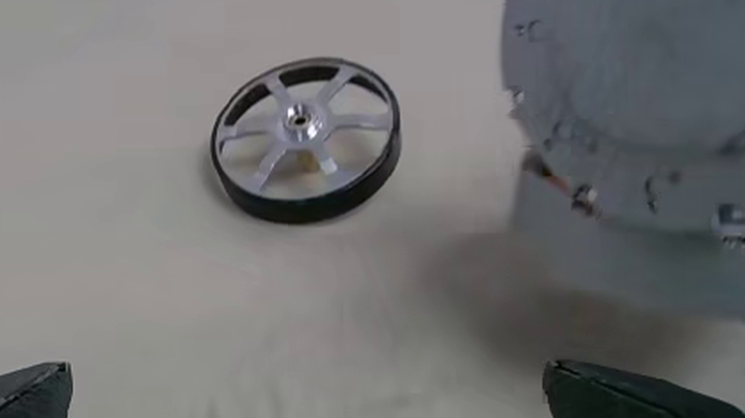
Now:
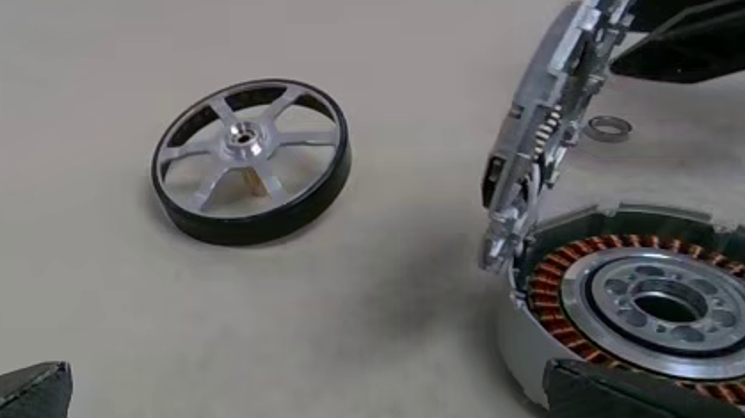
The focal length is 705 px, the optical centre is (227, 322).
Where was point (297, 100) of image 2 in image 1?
[351, 81]
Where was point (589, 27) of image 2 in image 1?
moved
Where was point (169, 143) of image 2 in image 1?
[226, 121]
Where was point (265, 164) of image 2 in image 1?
[322, 147]
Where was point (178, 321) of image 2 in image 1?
[241, 298]
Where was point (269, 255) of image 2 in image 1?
[326, 234]
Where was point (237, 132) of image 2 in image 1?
[293, 114]
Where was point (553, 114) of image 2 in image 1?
moved
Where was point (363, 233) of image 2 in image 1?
[416, 214]
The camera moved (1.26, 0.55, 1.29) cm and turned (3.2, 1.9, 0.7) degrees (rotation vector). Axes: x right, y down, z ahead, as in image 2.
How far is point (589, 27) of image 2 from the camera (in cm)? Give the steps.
Match in image 1: it moved, so can't triangulate
Depth ≈ 14.2 cm
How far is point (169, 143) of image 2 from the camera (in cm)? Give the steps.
Match in image 1: (226, 121)
Lens distortion: small
Corrected for the turn = (226, 121) rotated by (-3.2, -1.9, -0.7) degrees = (201, 163)
Parallax in x = 201 - 169 = 32 px
Pixels from centre = 201 - 227 = -26 px
Depth = (focal length · move right - pixels from centre · move ahead) / parallax = (705 · 1.26 - (-26) · 1.29) / 32 = (888.3 - (-33.54)) / 32 = 921.84 / 32 = 28.8 cm
